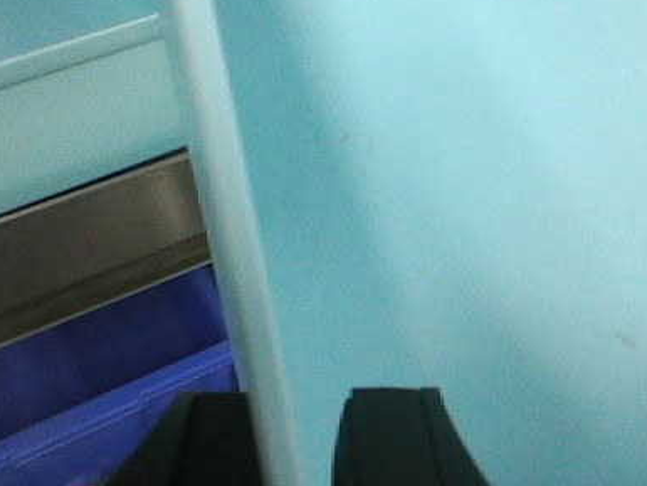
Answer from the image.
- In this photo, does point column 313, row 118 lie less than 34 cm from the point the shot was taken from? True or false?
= true
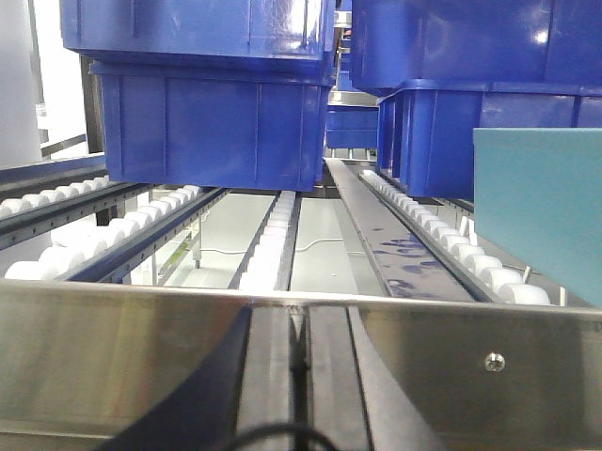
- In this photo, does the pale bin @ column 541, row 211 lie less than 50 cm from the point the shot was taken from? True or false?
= true
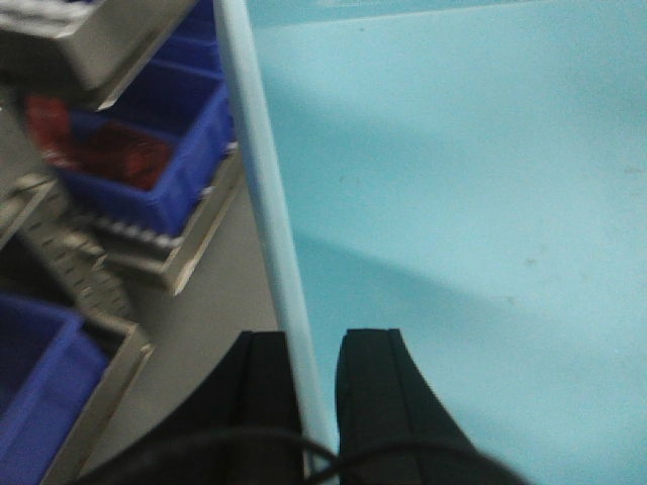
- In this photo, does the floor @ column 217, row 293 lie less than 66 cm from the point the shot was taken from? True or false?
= false
